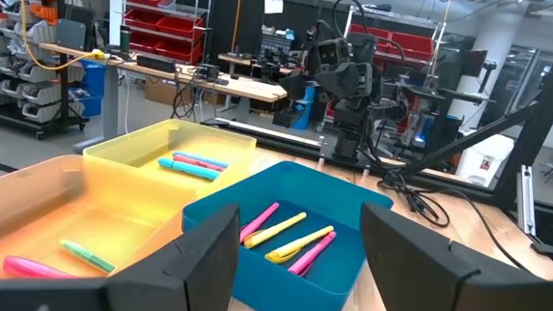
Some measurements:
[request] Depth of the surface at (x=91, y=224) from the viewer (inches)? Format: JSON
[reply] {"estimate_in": 14.9}
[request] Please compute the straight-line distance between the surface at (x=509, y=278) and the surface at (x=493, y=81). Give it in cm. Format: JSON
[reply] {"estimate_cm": 478.2}
